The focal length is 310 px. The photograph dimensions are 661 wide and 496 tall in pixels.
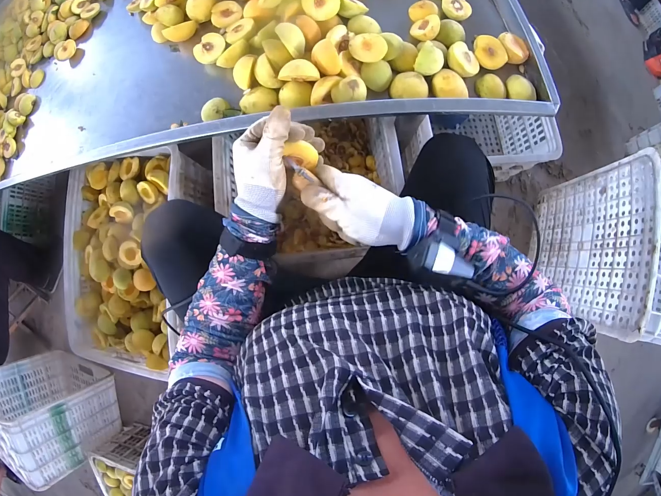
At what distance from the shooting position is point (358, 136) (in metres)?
0.784

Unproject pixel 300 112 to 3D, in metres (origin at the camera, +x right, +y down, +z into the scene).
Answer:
(-0.038, -0.182, 0.392)

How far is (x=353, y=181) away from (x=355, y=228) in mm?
51

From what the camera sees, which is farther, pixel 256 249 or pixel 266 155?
pixel 256 249

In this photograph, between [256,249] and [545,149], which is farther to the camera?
[545,149]

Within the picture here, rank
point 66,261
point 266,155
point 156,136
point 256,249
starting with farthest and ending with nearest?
point 66,261 > point 156,136 > point 256,249 > point 266,155

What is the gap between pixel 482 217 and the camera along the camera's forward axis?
1.451ft

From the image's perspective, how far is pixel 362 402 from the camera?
219 millimetres

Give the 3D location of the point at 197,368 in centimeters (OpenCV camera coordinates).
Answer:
(-14.5, 13.9, 30.9)

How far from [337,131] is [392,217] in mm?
541

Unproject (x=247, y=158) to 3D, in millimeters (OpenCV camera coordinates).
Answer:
(-85, -92, 306)

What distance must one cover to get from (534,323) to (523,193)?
0.660 metres

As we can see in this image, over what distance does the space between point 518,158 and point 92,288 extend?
1.091 metres

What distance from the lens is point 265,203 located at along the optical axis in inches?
12.61

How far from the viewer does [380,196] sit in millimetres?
321

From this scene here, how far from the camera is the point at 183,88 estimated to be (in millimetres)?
450

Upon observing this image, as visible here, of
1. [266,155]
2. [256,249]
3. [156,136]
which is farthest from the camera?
[156,136]

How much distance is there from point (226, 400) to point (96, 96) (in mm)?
644

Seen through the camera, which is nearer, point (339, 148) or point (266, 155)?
point (266, 155)

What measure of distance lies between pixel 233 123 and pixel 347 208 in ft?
0.736

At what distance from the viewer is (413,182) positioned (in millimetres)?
480

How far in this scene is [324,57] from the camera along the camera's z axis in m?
0.380

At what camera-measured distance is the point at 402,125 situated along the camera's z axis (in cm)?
56.0
